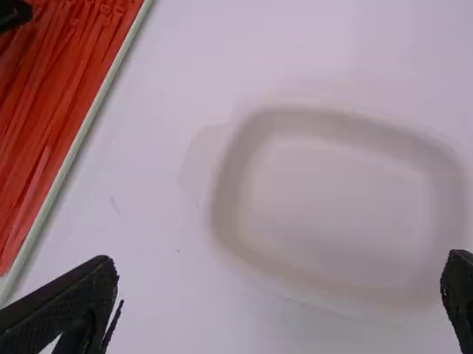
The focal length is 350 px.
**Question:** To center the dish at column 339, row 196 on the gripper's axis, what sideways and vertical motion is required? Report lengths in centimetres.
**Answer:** 4.9 centimetres to the right / 8.9 centimetres down.

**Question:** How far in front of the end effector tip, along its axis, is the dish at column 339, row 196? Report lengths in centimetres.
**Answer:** About 16.8 centimetres.

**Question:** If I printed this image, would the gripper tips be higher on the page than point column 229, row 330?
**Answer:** Yes.

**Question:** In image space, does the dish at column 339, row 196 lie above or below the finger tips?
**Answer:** Above.

